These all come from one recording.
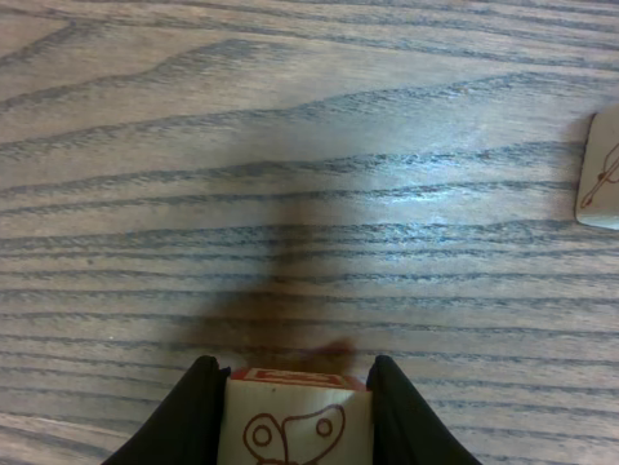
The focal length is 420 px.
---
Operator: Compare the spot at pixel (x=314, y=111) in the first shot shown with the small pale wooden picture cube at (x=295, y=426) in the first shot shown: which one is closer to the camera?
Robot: The small pale wooden picture cube at (x=295, y=426) in the first shot shown is closer to the camera.
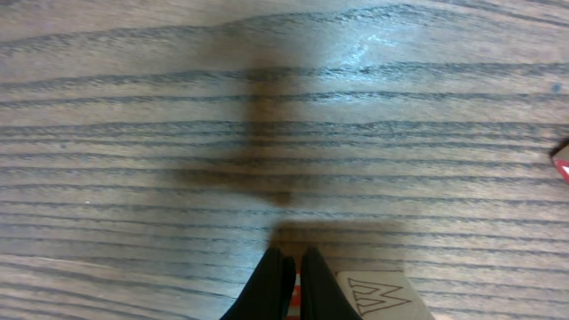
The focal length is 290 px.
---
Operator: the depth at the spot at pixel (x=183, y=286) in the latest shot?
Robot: 12.3 centimeters.
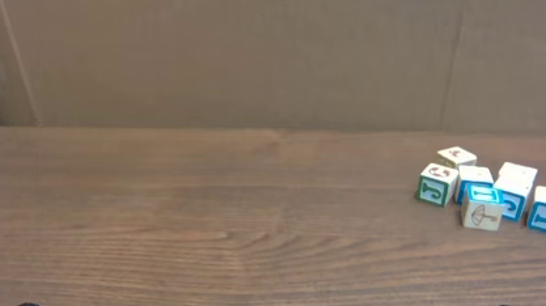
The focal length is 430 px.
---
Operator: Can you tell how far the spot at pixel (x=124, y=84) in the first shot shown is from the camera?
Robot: The depth is 11.9 centimeters.
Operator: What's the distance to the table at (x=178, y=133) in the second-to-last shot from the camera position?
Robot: Looks like 10.8 centimeters.
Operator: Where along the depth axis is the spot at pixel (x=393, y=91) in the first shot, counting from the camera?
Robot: I'd estimate 11.7 centimeters.
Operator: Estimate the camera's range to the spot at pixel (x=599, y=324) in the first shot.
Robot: Estimated at 11.7 centimeters.
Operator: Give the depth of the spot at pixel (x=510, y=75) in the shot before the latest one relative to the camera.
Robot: Somewhere near 10.3 centimeters.
